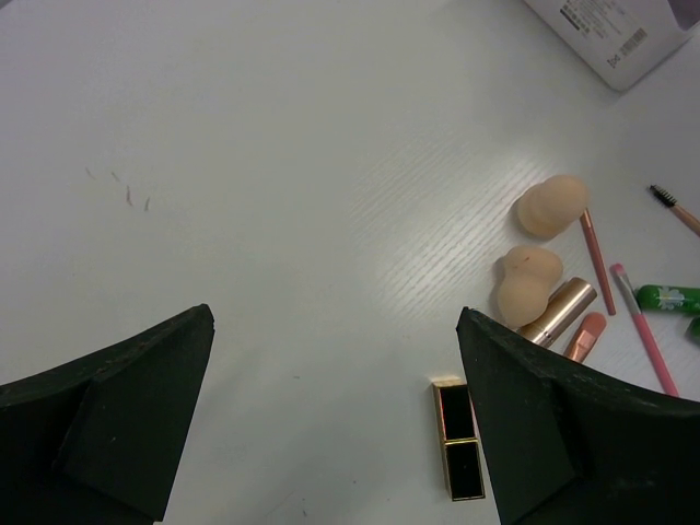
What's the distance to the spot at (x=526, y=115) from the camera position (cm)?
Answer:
About 33.8 cm.
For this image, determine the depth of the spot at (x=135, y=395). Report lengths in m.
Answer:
About 0.097 m.
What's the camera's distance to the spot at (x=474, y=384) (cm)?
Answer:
About 13.3 cm.
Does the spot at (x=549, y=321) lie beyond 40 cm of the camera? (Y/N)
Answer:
N.
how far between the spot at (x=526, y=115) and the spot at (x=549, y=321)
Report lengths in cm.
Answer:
About 16.3 cm.
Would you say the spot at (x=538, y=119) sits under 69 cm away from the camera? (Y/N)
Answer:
Y.
